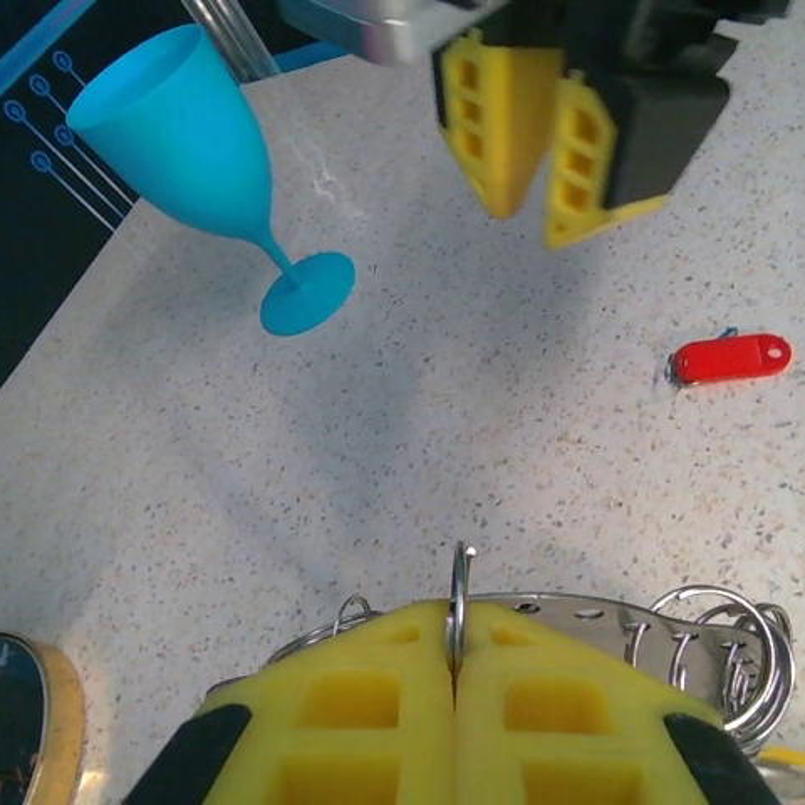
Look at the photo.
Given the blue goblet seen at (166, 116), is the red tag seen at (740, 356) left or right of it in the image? right
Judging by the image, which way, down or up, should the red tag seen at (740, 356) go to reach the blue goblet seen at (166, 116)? up
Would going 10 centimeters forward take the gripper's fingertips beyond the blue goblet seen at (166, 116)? no
